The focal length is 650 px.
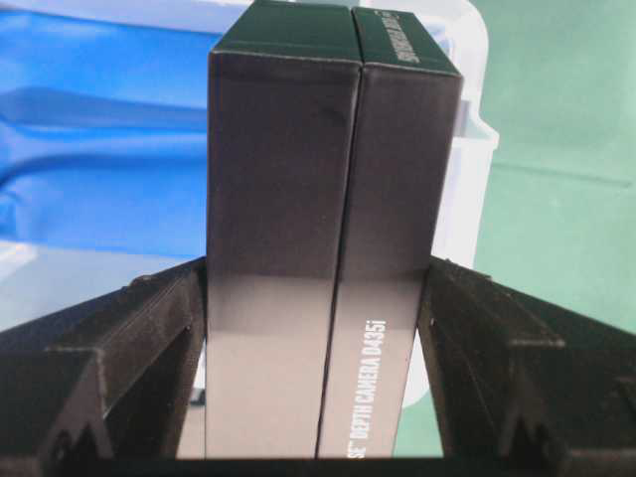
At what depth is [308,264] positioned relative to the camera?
0.136 meters

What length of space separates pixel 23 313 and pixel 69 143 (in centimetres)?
14.4

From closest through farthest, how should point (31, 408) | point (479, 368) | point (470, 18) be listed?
point (31, 408) → point (479, 368) → point (470, 18)

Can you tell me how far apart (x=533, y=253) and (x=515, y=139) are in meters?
0.083

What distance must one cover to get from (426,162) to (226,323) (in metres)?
0.057

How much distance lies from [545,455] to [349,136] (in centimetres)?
6.5

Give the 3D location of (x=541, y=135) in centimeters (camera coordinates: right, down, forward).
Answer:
(15.4, -7.5, 43.9)

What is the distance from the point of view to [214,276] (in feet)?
0.443

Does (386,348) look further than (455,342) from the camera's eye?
Yes

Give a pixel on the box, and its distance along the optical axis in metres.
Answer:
(333, 149), 0.121 metres

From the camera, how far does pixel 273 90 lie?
113 mm

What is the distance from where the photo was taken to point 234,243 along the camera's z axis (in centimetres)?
13.1

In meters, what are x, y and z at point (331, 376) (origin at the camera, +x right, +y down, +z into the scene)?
(0.004, 0.031, 0.155)

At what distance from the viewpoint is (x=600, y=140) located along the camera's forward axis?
438mm

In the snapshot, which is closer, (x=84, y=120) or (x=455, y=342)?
(x=455, y=342)

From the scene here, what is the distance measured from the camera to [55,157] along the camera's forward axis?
1.390 feet

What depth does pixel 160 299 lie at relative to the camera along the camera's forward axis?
0.388 ft

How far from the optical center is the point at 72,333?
9.9 cm
